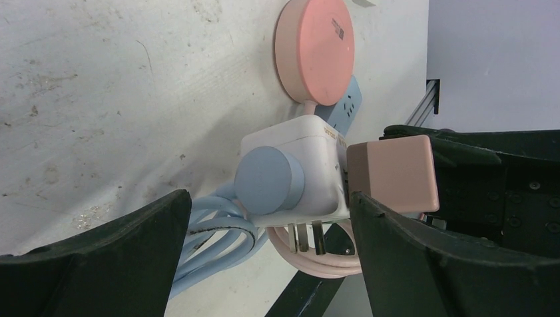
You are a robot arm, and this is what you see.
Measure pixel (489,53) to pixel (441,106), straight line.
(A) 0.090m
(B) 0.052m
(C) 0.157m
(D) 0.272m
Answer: (C) 0.157m
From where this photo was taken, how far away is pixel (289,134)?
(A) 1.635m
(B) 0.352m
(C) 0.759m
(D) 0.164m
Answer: (D) 0.164m
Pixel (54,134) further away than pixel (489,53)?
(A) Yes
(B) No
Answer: (B) No
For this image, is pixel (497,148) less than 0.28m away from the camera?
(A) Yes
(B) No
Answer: (A) Yes
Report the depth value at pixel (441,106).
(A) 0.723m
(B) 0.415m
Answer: (A) 0.723m
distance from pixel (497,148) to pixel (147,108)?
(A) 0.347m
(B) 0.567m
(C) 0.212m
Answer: (C) 0.212m
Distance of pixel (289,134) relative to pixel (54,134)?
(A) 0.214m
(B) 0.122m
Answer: (B) 0.122m
